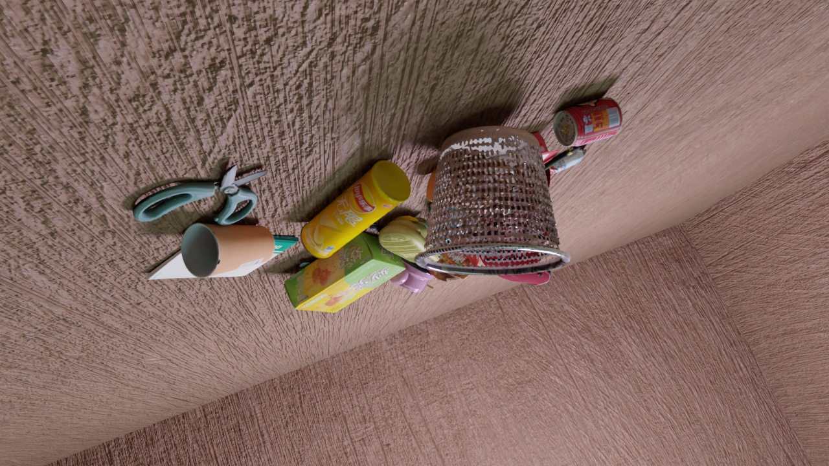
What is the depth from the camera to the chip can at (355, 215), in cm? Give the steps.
Edge pixels: (309, 252), (403, 170)
Actual size parallel to the image plane ~ 19.8 cm
Size in the image = sqrt((403 - 309)**2 + (252 - 170)**2) = 125 px
Focal length ~ 590 px
Depth = focal length * actual size / size in the image = 590 * 19.8 / 125 = 93.5 cm
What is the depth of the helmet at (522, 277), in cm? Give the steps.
Edge pixels: (548, 169), (500, 277)
Actual size parallel to the image plane ~ 23.9 cm
Size in the image = sqrt((548 - 500)**2 + (277 - 169)**2) = 118 px
Depth = focal length * actual size / size in the image = 590 * 23.9 / 118 = 119.5 cm
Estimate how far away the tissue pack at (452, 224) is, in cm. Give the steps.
Edge pixels: (427, 223), (471, 223)
Actual size parallel to the image plane ~ 9.1 cm
Size in the image = 471 - 427 = 44 px
Depth = focal length * actual size / size in the image = 590 * 9.1 / 44 = 122.0 cm
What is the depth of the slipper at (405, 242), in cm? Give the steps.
Edge pixels: (378, 235), (426, 235)
Actual size parallel to the image plane ~ 9.9 cm
Size in the image = 426 - 378 = 48 px
Depth = focal length * actual size / size in the image = 590 * 9.9 / 48 = 121.7 cm
